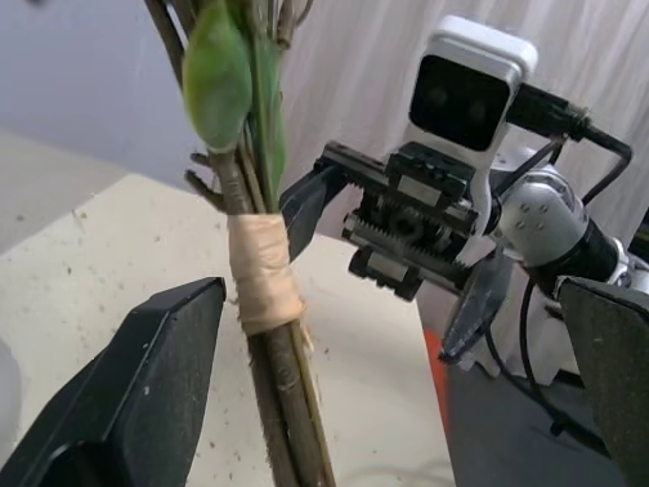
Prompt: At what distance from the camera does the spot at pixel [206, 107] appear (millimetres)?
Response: 101 millimetres

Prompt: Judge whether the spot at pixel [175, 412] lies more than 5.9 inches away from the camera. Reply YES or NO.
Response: NO

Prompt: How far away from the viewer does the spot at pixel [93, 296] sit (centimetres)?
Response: 41.5 centimetres

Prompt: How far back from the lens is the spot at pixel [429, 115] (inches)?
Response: 9.1 inches

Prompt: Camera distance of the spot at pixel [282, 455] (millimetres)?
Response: 104 millimetres

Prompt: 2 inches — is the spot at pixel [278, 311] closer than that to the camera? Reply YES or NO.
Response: NO

